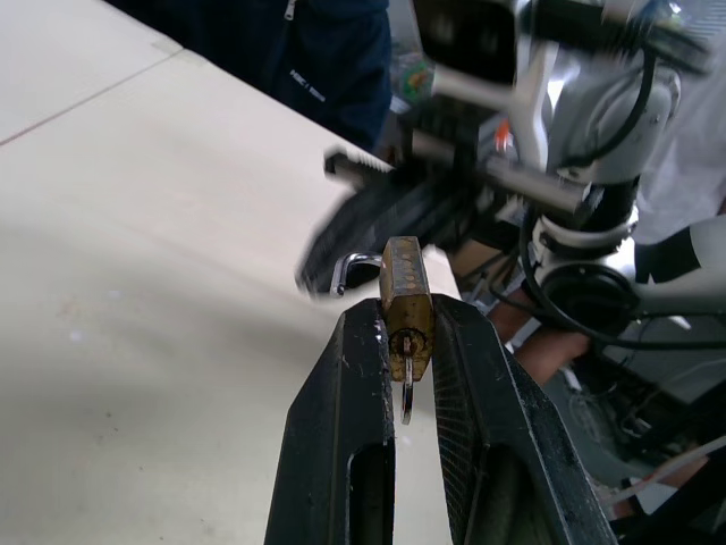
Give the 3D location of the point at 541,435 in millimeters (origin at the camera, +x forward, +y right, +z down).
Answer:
(60, 24, 22)

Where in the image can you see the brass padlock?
(405, 304)

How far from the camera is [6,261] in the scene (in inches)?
8.25

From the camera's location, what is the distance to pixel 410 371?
93mm

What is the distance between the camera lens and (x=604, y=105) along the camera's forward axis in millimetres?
213

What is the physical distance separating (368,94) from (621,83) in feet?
2.107

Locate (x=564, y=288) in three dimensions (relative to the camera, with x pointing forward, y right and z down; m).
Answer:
(0.303, 0.138, 0.010)

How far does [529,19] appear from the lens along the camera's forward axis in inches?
5.48

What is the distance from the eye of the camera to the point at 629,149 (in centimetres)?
22.8

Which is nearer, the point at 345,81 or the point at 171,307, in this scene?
the point at 171,307

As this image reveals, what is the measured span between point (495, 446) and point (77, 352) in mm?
198

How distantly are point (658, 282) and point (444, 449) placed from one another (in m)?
0.288

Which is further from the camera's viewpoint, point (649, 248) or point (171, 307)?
point (649, 248)

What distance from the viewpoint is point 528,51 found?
0.489ft

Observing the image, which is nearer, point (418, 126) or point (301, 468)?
point (301, 468)

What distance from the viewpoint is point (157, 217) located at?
0.293m

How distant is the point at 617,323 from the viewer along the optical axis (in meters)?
0.303

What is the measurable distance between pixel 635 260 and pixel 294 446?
1.029 ft
